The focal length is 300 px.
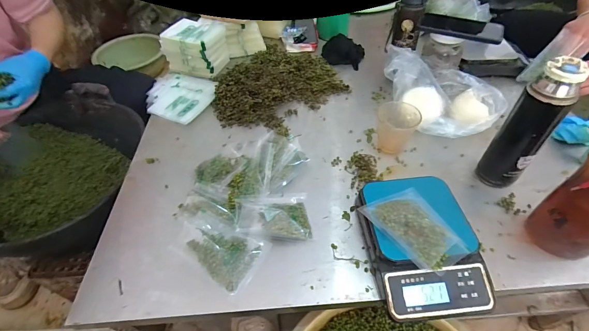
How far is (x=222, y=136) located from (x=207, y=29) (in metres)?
0.326

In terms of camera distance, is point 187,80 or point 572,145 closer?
point 572,145

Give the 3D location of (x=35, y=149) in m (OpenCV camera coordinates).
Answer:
(-0.677, -0.043, 0.776)

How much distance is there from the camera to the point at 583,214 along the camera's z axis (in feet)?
1.396

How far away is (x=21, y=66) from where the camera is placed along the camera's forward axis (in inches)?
26.07

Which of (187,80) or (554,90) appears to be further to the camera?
(187,80)

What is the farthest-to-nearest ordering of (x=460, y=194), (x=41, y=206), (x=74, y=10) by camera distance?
(x=74, y=10)
(x=41, y=206)
(x=460, y=194)

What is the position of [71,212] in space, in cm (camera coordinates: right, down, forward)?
(-58.2, 12.2, 77.4)

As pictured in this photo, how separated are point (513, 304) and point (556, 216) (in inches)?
11.85

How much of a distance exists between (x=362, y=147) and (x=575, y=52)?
0.541m

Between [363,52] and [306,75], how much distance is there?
0.745ft

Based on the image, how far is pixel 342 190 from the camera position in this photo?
0.575 metres

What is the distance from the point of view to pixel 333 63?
0.864 m

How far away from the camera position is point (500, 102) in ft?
1.950

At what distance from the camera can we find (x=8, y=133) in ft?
2.423

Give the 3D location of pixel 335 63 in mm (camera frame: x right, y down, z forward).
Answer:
(120, -297, 864)

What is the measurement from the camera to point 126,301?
0.449 meters

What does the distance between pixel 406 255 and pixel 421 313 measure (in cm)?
8.3

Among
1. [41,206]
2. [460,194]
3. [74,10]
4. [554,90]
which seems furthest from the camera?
[74,10]

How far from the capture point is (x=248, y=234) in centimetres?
51.6

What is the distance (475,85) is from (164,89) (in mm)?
750

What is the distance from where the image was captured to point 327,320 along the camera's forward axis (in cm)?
53.2
